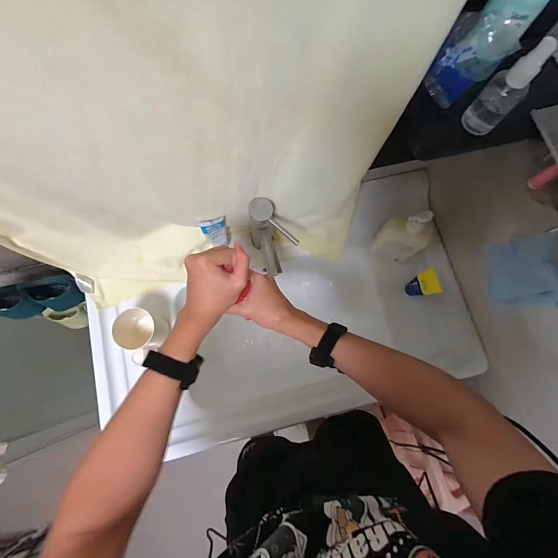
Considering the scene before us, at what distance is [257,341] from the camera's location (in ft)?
2.53

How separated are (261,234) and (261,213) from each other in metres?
0.05

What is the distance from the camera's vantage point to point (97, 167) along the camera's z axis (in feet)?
1.18

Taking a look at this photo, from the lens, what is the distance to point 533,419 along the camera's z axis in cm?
52.5

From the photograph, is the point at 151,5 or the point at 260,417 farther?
the point at 260,417

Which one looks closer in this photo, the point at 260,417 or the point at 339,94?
the point at 339,94

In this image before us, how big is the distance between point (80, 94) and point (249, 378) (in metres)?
0.65

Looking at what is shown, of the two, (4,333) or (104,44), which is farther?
(4,333)

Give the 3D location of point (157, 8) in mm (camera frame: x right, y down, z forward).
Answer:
(-86, -192, 213)

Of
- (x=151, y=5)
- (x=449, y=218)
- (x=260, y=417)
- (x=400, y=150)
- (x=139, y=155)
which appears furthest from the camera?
(x=260, y=417)

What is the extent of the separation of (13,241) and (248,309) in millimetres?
409

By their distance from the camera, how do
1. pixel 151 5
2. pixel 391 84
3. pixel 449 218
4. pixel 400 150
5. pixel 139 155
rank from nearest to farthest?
1. pixel 151 5
2. pixel 391 84
3. pixel 139 155
4. pixel 400 150
5. pixel 449 218

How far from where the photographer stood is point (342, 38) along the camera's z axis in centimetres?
26.8

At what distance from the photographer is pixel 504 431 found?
0.29 metres

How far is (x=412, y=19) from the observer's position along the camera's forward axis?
0.833ft

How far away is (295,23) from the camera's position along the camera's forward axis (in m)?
0.25

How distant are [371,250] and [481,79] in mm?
410

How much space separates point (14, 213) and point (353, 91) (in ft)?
1.68

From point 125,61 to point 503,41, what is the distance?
37.2 centimetres

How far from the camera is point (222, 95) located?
29.4 centimetres

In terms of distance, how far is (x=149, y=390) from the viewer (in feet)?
1.10

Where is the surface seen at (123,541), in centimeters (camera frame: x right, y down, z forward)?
(-15.1, 25.5, 29.2)

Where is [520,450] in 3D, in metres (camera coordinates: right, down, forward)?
(0.218, 0.155, 0.271)
